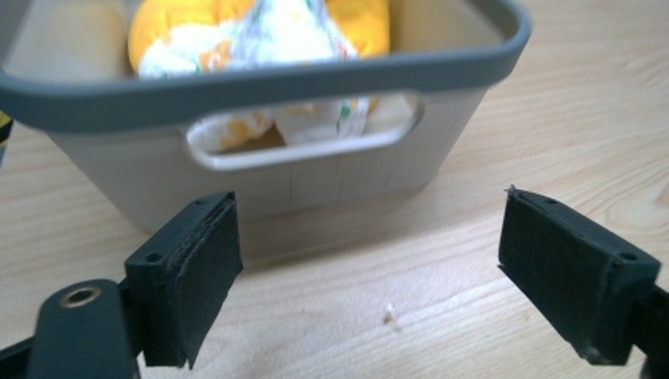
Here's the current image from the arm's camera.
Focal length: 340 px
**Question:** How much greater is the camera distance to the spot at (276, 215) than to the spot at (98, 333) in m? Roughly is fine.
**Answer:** 0.12 m

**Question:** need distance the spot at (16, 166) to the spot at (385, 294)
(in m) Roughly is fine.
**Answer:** 0.20 m

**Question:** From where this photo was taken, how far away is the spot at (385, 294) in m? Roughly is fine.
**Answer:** 0.15 m

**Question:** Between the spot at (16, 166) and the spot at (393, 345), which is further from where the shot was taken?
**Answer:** the spot at (16, 166)

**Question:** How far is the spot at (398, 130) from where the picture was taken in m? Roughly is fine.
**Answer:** 0.14 m

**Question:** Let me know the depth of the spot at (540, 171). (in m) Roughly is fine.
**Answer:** 0.21 m

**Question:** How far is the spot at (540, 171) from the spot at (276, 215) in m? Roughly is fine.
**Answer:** 0.16 m

